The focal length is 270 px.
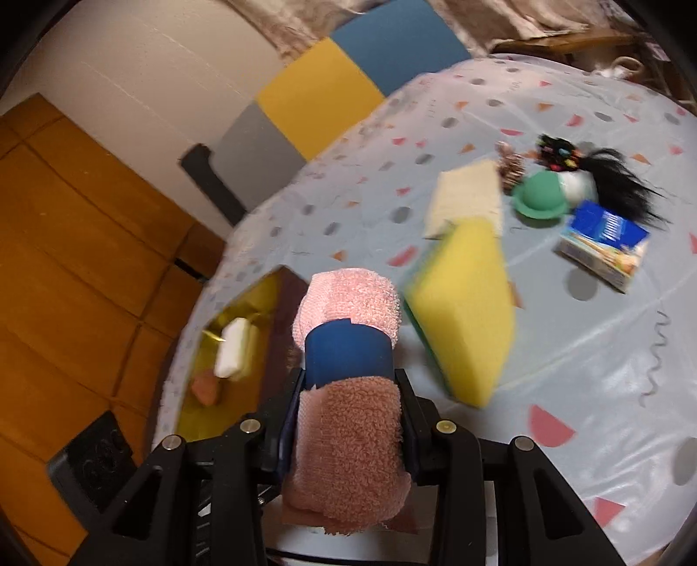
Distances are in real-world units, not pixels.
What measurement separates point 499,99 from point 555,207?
0.294m

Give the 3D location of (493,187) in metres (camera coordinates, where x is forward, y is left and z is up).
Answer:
(0.232, -0.155, 0.123)

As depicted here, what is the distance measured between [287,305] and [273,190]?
0.864 m

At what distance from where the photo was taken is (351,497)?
0.212 feet

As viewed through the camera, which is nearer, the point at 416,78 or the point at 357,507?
the point at 357,507

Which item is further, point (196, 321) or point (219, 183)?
point (219, 183)

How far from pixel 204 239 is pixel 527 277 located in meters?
1.648

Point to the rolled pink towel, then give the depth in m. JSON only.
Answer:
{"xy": [348, 448], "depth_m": 0.074}

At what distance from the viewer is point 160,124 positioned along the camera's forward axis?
907 mm

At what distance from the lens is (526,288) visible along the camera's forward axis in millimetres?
183

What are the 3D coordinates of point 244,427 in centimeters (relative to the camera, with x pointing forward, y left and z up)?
(7.2, 3.1, -3.8)

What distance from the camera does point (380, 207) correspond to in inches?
14.97

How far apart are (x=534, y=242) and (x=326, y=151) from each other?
0.851m

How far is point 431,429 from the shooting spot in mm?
74

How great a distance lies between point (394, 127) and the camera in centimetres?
51.0

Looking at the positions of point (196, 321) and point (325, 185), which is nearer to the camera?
point (325, 185)

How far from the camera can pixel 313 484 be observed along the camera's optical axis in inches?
2.66

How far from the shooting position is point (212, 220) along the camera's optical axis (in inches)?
57.44
